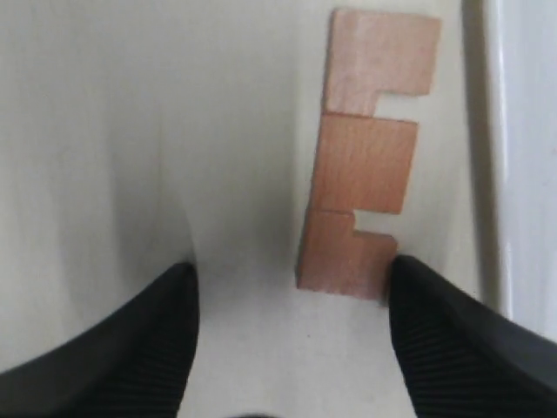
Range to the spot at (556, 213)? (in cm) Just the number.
12.4
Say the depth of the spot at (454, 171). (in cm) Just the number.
11.7
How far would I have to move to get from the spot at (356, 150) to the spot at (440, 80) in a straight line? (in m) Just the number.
0.027
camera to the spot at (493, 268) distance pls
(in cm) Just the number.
12.5
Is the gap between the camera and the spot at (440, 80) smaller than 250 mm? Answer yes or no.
Yes.
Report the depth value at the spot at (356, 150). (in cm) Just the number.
11.3
